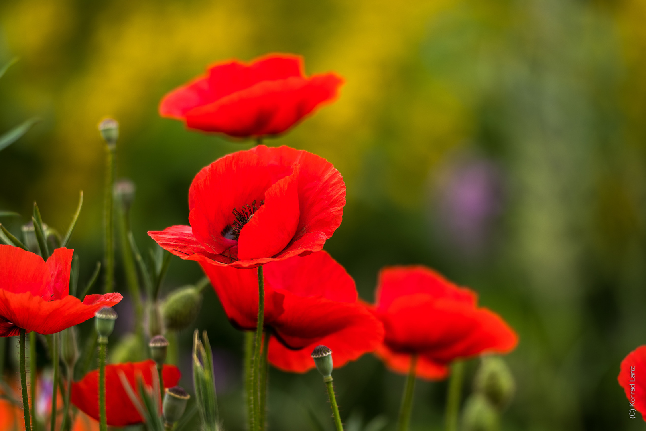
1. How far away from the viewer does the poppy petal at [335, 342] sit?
44.8 cm
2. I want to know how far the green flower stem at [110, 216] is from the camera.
43.7 cm
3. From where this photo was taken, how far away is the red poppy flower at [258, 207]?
41.3 cm
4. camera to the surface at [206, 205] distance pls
38.9 cm
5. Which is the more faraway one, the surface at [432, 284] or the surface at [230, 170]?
The surface at [432, 284]
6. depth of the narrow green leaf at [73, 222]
40.2 cm
